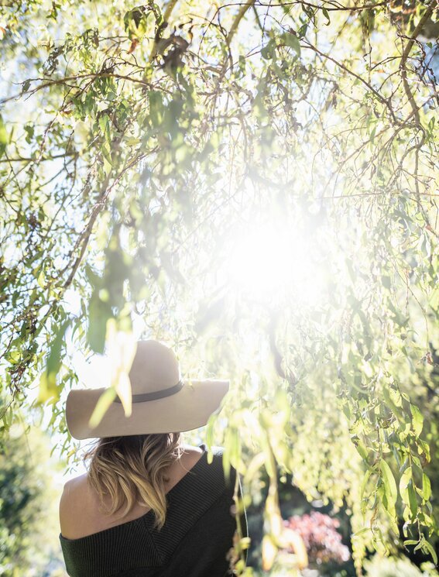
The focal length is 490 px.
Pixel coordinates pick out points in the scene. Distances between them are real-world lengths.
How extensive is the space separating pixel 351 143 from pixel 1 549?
9.07 m

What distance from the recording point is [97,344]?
508mm

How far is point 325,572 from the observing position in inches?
221

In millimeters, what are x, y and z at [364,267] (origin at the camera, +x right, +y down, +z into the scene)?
(411, -59, 1378)

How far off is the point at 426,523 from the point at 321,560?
15.2 feet

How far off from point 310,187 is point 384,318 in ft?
1.39

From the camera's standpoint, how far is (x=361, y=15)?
5.36 ft

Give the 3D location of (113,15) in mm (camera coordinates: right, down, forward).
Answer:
(-577, -1483, 2643)

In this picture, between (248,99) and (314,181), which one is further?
(314,181)

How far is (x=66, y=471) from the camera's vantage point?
179 centimetres

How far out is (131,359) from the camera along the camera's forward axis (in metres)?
0.50

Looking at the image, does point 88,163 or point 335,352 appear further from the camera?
point 88,163

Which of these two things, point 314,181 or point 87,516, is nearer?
point 87,516

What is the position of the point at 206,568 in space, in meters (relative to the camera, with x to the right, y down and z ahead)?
(-0.03, 0.71, 1.23)

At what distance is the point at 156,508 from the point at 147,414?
236 millimetres

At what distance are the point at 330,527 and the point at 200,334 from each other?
5.87 m

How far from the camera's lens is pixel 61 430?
1822 millimetres

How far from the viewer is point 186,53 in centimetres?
113

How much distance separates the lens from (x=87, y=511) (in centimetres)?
121

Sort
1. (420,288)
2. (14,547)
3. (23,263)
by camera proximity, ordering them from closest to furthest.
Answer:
(420,288) < (23,263) < (14,547)

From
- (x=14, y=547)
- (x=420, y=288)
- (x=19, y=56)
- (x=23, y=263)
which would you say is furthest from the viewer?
(x=14, y=547)

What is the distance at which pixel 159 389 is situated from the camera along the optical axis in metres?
1.40

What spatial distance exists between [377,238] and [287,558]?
0.91m
